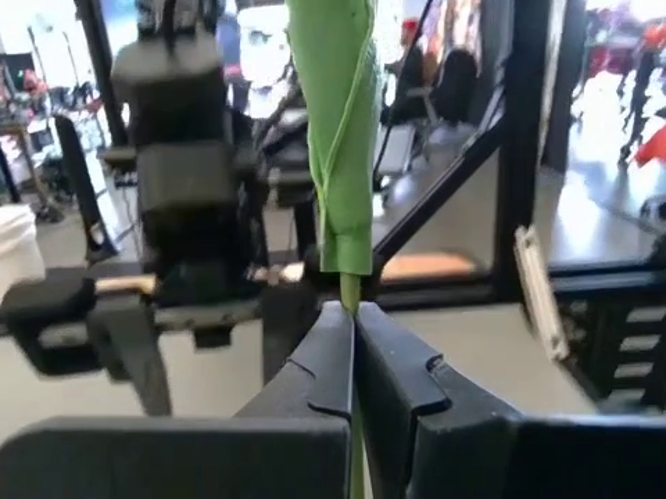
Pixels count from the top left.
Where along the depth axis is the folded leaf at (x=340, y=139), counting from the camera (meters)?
About 0.10 meters.
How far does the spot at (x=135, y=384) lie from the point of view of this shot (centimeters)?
20 centimeters from the camera.
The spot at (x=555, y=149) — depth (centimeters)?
The camera is 373 centimeters from the spot at (x=555, y=149).
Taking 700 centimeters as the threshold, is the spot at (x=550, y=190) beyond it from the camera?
nope
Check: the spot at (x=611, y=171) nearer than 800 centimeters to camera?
yep
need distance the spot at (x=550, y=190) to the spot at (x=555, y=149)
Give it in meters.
I'd say 0.45 meters.
